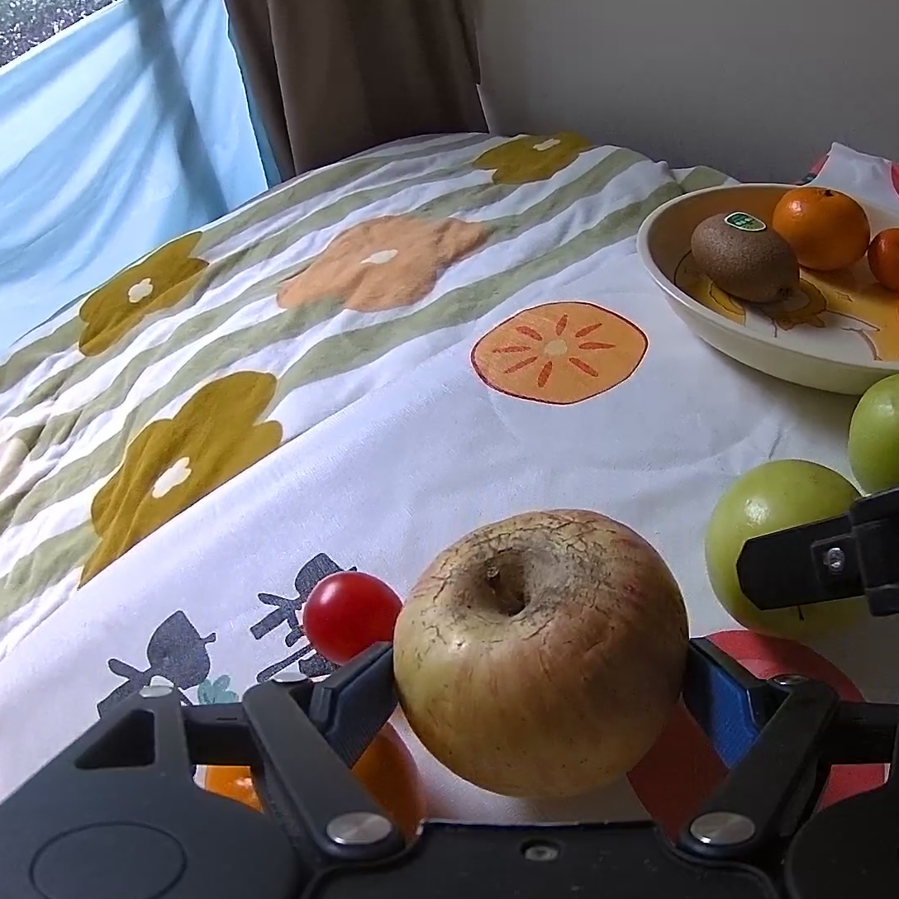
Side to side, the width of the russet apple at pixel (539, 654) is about 6.3 cm.
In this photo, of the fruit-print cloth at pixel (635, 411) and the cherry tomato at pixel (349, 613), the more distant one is the fruit-print cloth.
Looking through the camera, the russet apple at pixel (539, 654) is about 11.5 cm away.
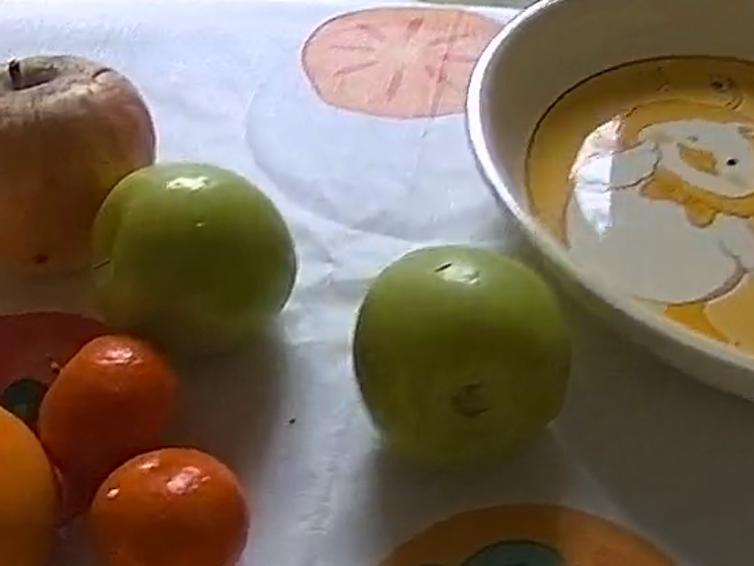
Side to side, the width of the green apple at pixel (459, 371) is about 5.0 cm.
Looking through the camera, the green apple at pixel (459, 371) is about 21.9 cm away.
